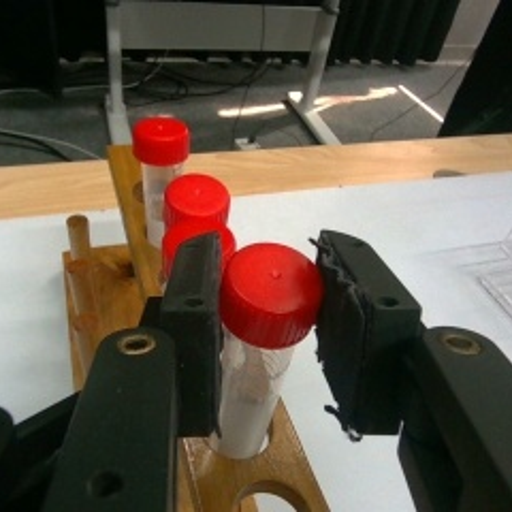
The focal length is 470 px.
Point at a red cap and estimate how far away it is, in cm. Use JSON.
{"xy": [272, 289], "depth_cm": 8.7}
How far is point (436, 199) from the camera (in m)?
0.403
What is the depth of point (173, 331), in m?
0.074
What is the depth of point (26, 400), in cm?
22.8
